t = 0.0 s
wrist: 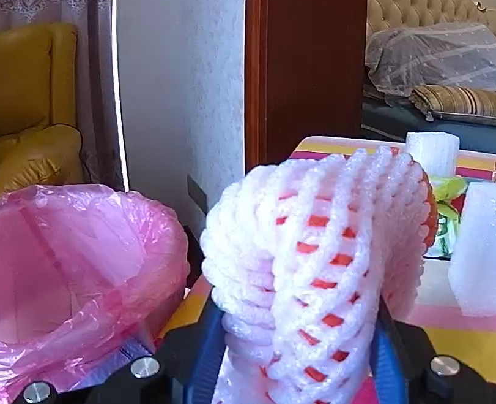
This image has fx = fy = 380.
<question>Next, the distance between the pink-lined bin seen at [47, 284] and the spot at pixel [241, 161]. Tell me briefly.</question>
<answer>About 0.603 metres.</answer>
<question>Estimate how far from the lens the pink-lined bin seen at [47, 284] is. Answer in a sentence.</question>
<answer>The pink-lined bin seen at [47, 284] sits about 0.373 metres away.</answer>
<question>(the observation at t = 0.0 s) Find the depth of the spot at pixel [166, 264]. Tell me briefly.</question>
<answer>Roughly 0.247 metres from the viewpoint.</answer>
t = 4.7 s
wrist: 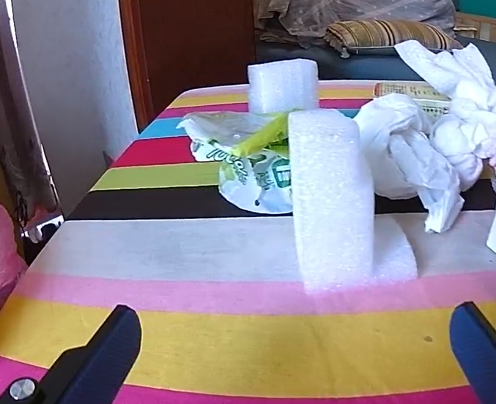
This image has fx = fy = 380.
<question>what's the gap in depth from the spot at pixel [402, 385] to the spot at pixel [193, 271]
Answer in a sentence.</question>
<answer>The spot at pixel [193, 271] sits 0.081 metres further back.</answer>
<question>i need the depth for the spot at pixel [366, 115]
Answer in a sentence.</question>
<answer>The camera is 0.229 metres from the spot at pixel [366, 115].</answer>
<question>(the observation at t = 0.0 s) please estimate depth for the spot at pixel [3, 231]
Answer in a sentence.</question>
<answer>I'd say 0.327 metres.</answer>
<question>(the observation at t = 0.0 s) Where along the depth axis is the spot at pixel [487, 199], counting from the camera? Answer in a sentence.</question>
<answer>I'd estimate 0.201 metres.</answer>
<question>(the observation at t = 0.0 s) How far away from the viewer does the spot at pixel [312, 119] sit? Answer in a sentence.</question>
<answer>It's roughly 0.795 metres from the lens.</answer>
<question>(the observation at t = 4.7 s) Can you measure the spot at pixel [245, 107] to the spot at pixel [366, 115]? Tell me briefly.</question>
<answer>Straight line: 0.246 metres.</answer>
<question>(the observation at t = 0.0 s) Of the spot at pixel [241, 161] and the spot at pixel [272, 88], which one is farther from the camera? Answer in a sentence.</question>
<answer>The spot at pixel [241, 161] is the farther one.</answer>
